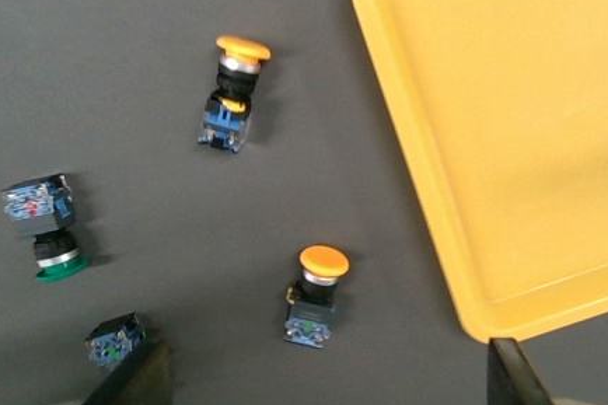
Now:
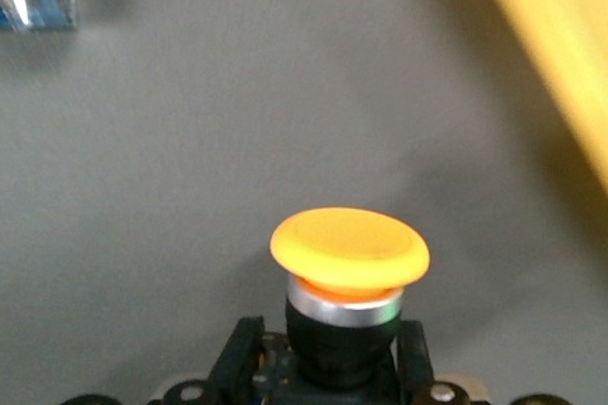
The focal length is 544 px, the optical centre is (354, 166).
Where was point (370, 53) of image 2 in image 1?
[362, 183]
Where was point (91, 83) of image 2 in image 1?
[243, 164]
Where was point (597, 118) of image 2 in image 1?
[443, 240]
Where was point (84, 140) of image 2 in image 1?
[232, 186]
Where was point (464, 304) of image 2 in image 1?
[374, 300]
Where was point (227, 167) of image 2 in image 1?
[287, 212]
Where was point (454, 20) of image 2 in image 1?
[401, 179]
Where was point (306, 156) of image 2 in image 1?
[322, 217]
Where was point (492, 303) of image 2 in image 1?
[387, 303]
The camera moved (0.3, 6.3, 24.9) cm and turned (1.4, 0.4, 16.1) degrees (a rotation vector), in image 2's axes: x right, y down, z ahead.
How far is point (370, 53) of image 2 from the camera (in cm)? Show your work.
Same point in image 1: (362, 183)
Lens distortion: small
Corrected for the turn = (362, 183) rotated by (-1.4, -0.4, -16.1) degrees = (365, 194)
Parallax in y = 194 − 53 = 141 px
Pixels from centre = 194 − 166 = 28 px
Depth = (focal length × move down − pixels from centre × move ahead) / parallax = (544 × 6.3 − 28 × 24.9) / 141 = (3427.2 − 697.2) / 141 = 2730 / 141 = 19.4 cm
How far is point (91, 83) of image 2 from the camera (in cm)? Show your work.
Same point in image 1: (243, 164)
Lens distortion: small
Corrected for the turn = (243, 164) rotated by (-1.4, -0.4, -16.1) degrees = (245, 209)
Parallax in x = 245 − 91 = 154 px
Pixels from centre = 245 − 354 = -109 px
Depth = (focal length × move right − pixels from centre × move ahead) / parallax = (544 × 0.3 − (-109) × 24.9) / 154 = (163.2 − (-2714.1)) / 154 = 2877.3 / 154 = 18.7 cm
